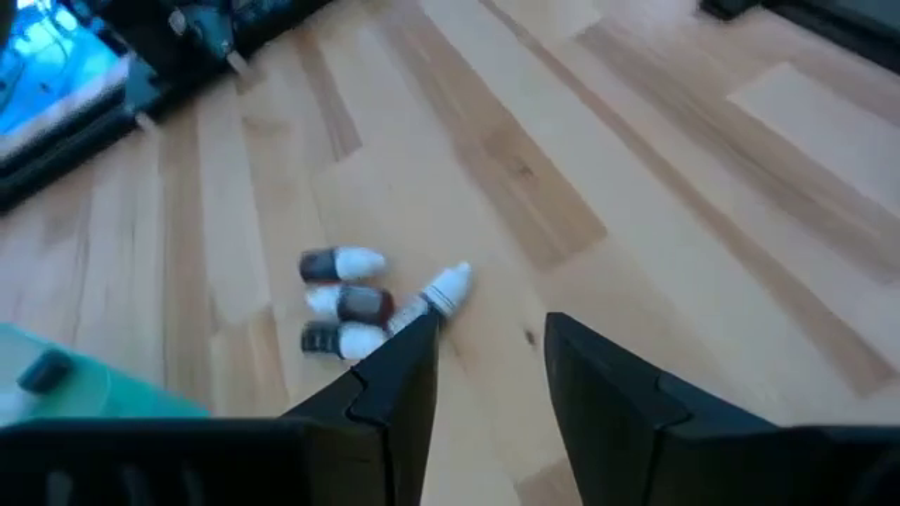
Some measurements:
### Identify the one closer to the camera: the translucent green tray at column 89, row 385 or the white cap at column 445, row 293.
white cap

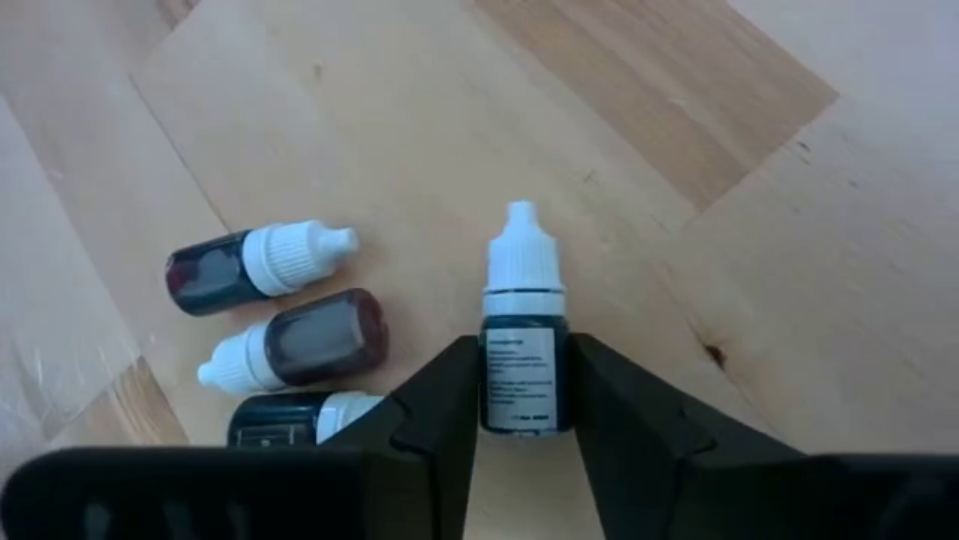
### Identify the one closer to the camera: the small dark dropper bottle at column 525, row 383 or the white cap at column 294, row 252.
small dark dropper bottle

